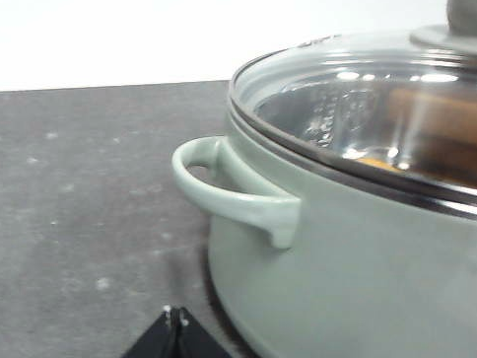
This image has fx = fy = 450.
### Is the lid leftwards compared to the claw? Return a boolean.
False

### After going 37 cm forward, am I still short of the lid? Return a boolean.
False

### My hand camera: how far up or down to the lid from my aim? No need to be exact.
Up 4 cm

